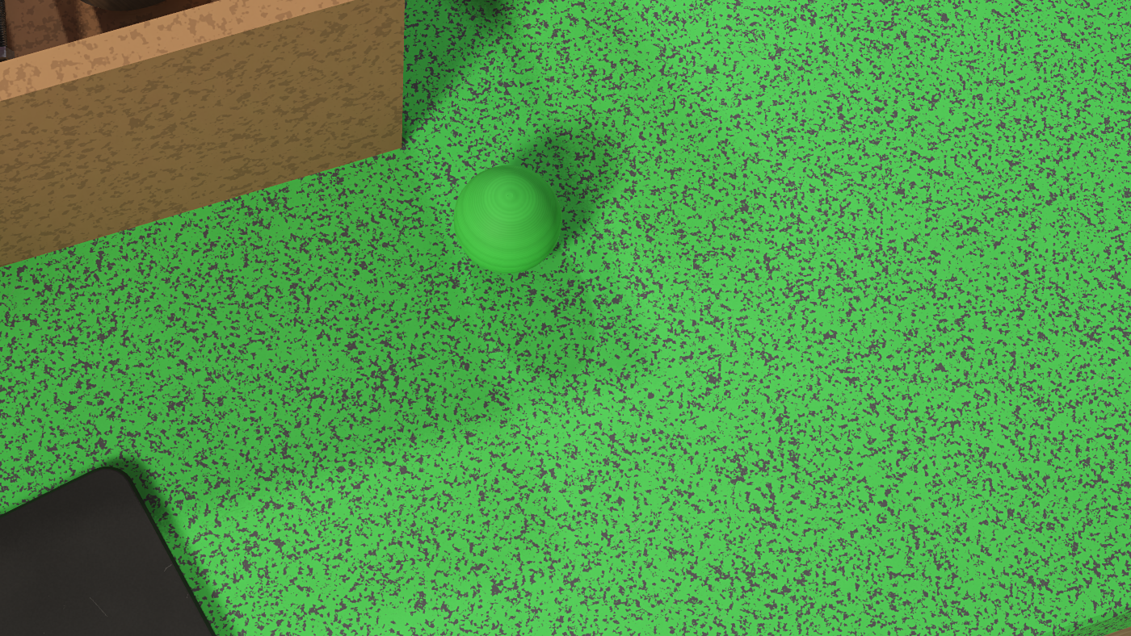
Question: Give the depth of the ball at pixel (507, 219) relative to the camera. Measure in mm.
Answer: 976 millimetres

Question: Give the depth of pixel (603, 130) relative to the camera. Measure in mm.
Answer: 1036 millimetres

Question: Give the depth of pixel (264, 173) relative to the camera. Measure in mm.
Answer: 1005 millimetres

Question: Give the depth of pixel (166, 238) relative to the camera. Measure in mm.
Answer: 1006 millimetres

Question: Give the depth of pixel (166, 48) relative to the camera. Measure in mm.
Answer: 902 millimetres

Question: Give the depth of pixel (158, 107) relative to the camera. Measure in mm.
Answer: 932 millimetres

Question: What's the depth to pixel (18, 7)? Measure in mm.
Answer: 1037 millimetres

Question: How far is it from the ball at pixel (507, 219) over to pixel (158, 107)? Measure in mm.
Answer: 132 millimetres

